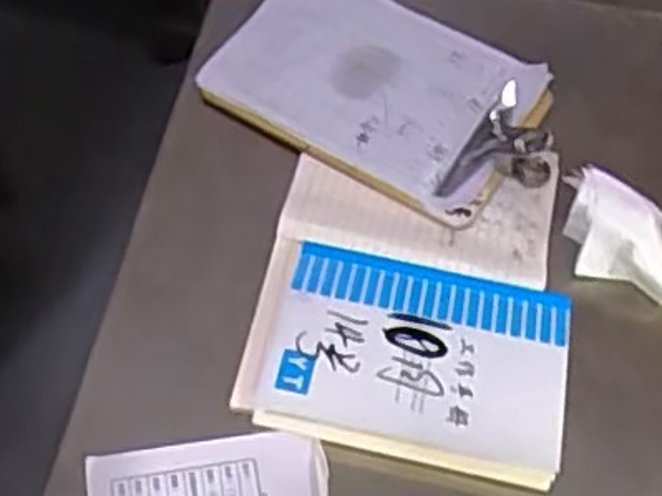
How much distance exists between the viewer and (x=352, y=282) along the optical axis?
0.609m

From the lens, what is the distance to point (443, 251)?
2.064 ft

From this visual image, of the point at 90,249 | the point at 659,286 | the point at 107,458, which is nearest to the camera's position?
the point at 107,458

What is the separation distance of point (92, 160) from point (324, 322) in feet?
2.571

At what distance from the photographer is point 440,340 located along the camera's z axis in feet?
1.916

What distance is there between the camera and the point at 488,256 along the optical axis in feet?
2.067

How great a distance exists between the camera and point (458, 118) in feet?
2.232

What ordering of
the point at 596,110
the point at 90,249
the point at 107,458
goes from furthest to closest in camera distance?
the point at 90,249
the point at 596,110
the point at 107,458

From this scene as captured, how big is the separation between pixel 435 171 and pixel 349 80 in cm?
9.5

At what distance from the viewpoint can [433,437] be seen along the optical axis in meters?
0.548

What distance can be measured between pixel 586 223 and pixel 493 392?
0.130 meters

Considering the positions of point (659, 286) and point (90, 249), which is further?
point (90, 249)

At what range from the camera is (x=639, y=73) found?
29.85 inches

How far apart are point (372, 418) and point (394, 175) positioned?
0.583 ft

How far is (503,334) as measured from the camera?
593 millimetres

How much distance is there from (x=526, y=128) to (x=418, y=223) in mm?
104

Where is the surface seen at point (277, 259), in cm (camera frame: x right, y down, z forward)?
(-3.3, 0.7, 61.8)

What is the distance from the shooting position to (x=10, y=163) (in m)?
1.296

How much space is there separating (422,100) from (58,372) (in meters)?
0.762

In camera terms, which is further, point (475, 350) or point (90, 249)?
point (90, 249)

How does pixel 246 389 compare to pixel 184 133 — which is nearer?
pixel 246 389

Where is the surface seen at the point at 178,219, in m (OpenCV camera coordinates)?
(-0.098, -0.018, 0.638)

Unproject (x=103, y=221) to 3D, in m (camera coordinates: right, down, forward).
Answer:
(-0.300, -0.035, 1.314)
